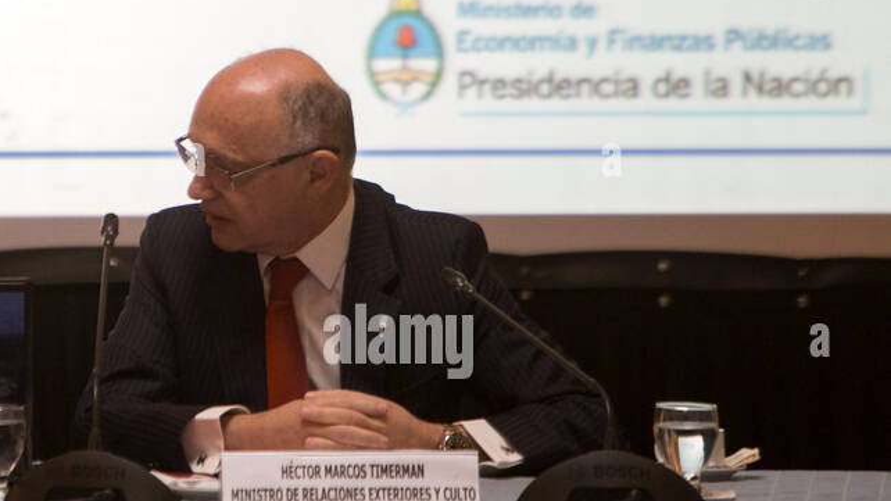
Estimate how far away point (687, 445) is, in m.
6.410
